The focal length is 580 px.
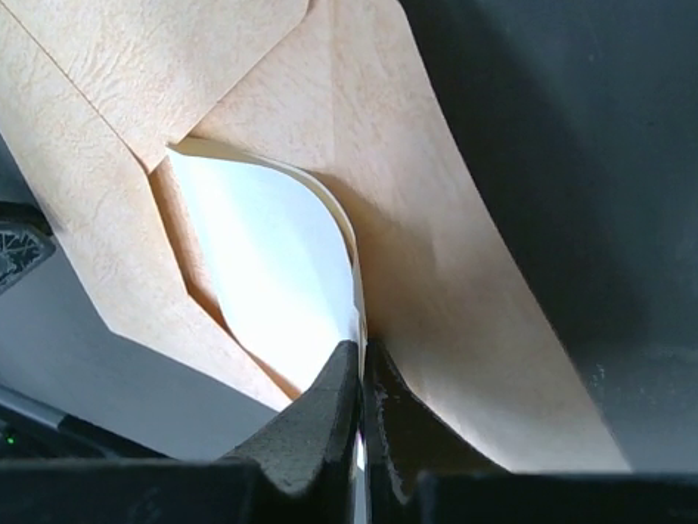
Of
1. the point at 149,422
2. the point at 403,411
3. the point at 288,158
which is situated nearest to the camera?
the point at 403,411

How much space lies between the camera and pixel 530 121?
0.090 m

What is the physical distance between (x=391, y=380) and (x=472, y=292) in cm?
2.7

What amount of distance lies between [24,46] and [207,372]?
0.126 metres

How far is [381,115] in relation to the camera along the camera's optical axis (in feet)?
0.339

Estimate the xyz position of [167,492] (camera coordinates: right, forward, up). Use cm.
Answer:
(-1.0, 3.3, -1.3)

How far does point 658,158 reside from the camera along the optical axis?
3.29 inches

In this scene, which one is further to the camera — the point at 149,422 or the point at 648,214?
the point at 149,422

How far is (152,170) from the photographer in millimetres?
150

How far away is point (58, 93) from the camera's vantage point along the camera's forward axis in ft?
0.479

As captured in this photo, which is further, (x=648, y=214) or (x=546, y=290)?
(x=546, y=290)

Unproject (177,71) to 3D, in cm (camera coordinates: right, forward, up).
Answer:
(-3.5, 12.0, 3.9)

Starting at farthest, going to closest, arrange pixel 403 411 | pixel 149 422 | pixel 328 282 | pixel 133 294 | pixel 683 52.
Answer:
pixel 149 422, pixel 133 294, pixel 328 282, pixel 403 411, pixel 683 52

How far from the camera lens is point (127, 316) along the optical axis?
0.731 feet

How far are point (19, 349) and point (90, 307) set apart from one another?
13.2 cm

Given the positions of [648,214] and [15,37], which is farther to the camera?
[15,37]

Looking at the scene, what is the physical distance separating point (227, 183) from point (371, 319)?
0.159 feet

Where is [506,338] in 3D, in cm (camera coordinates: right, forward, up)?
(3.5, 12.8, -1.7)

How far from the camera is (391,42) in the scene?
9.2 centimetres

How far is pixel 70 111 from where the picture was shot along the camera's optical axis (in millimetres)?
149

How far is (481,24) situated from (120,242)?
0.140 meters

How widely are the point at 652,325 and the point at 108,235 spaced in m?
0.157

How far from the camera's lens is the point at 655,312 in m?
0.102
